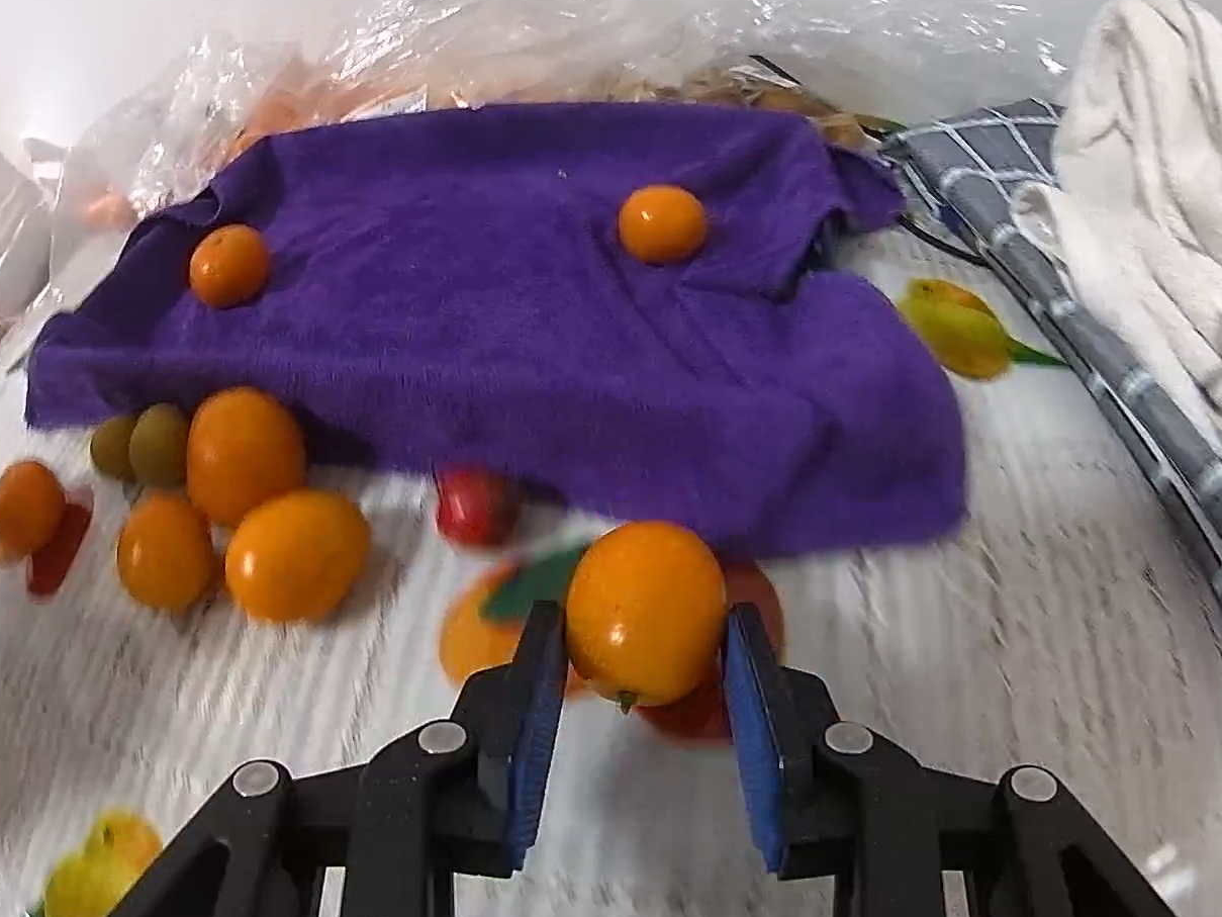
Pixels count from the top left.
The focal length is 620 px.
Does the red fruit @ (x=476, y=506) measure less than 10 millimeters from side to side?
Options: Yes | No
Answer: No
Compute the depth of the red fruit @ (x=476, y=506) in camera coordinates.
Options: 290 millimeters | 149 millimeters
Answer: 149 millimeters
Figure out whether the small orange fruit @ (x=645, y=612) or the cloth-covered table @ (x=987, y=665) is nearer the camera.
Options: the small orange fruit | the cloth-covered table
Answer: the small orange fruit
